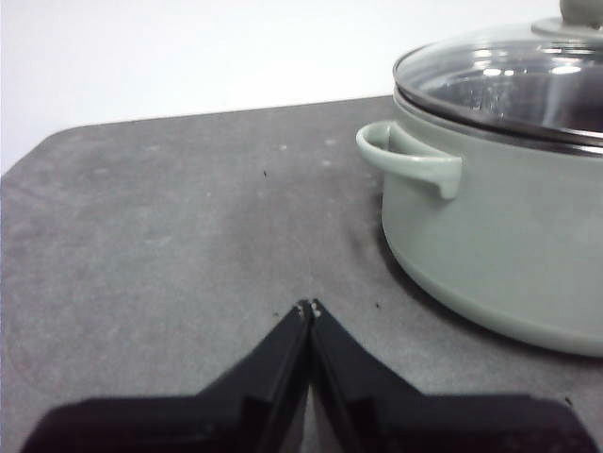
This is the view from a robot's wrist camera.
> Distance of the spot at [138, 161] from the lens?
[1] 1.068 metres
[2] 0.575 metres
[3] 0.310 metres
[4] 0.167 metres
2
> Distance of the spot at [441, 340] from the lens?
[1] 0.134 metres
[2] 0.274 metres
2
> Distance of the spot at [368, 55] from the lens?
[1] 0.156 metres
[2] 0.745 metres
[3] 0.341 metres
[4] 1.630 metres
2
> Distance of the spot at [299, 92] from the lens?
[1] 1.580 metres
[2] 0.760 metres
2
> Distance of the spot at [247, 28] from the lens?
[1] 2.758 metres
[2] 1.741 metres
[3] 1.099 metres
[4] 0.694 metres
4
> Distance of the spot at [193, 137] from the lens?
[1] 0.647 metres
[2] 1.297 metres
1
